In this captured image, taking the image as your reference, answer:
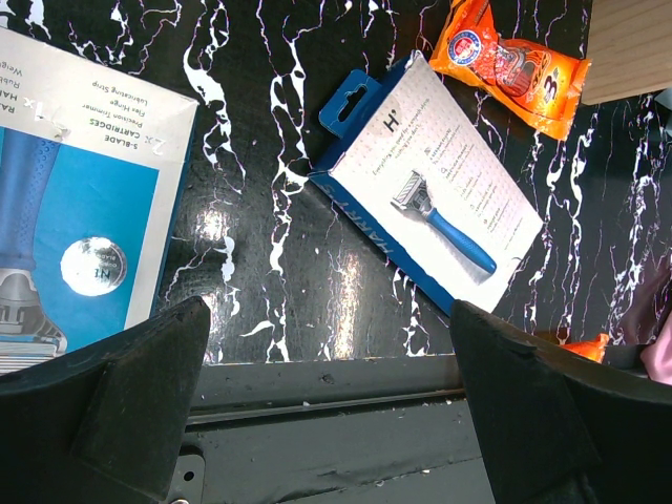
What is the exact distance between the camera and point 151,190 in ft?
0.68

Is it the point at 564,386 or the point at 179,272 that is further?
the point at 179,272

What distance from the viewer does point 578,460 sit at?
0.07 m

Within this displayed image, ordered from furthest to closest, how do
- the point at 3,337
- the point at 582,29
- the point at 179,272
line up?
the point at 582,29 → the point at 179,272 → the point at 3,337

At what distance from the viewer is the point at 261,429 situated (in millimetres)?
289

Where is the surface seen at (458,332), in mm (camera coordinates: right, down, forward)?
(42, 26, 141)

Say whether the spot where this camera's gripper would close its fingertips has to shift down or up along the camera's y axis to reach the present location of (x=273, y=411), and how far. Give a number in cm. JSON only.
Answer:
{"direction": "down", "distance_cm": 9.5}

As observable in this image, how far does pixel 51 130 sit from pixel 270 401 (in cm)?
21.9

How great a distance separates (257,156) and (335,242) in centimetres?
8.2

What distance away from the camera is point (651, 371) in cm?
55.9

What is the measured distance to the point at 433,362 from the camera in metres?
0.37

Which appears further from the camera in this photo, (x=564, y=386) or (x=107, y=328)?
(x=107, y=328)

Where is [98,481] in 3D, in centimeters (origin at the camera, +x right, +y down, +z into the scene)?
(-4.7, 4.4, 7.9)

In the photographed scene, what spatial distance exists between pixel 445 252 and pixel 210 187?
6.84 inches

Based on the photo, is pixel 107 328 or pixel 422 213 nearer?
pixel 107 328

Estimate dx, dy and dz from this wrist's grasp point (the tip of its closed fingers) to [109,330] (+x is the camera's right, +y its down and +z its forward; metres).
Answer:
(-0.113, 0.018, 0.056)

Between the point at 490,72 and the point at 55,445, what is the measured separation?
0.35m

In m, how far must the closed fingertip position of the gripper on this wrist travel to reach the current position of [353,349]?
0.18

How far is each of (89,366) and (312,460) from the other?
0.27 m

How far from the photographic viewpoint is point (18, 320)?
18.9 cm

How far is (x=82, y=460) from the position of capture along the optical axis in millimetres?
73

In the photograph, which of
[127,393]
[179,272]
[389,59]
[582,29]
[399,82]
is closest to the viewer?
[127,393]

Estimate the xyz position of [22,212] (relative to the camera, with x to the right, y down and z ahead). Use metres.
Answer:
(-0.144, -0.020, 0.185)

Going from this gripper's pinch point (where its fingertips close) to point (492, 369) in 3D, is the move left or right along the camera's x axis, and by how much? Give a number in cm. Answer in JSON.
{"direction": "right", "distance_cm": 4.4}

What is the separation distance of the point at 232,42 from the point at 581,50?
0.37 m

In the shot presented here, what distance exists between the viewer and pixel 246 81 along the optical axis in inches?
10.21

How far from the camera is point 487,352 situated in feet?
0.38
